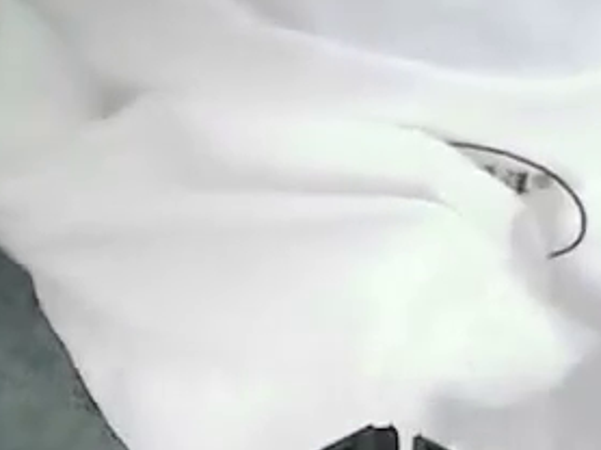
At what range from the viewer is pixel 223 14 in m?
0.138

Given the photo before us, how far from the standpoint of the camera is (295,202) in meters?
0.139

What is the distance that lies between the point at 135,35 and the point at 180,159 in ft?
0.057

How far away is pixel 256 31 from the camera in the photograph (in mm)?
138

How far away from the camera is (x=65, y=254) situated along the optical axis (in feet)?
0.483

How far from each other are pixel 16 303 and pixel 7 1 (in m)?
0.059

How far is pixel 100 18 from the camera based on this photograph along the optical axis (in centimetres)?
14.2

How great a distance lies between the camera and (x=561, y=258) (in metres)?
0.141

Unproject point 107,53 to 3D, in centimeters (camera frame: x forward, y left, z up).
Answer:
(14.5, 2.6, 2.4)

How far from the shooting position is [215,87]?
14.3cm

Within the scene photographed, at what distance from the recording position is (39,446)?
7.64 inches

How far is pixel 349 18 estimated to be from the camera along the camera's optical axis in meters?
0.136

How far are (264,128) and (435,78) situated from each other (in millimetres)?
25

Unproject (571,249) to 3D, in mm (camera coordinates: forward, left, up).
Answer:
(141, -40, -3)

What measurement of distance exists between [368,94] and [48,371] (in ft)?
0.279

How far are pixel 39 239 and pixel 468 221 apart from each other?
0.201 ft

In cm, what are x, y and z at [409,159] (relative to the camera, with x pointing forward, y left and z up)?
(14.1, -1.6, 1.0)
